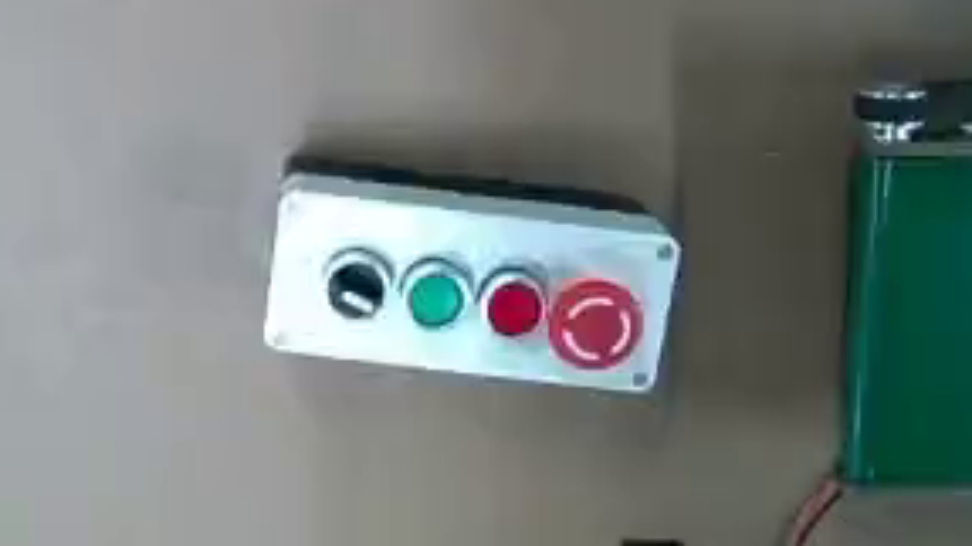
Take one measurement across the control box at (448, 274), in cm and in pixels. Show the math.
Physical size ≈ 16.9 cm
Edge pixels: (276, 254), (669, 301)
Apparent size = √((669 − 276)² + (301 − 254)²) = 396 px
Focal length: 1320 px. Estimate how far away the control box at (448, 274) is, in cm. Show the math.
Distance from the camera = focal length × physical size / apparent size = 1320 × 16.9 / 396 = 56.3 cm
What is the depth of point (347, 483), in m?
0.649
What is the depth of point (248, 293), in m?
0.629
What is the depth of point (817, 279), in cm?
63.0
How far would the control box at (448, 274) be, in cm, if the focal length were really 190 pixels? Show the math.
Distance from the camera = focal length × physical size / apparent size = 190 × 16.9 / 396 = 8.1 cm
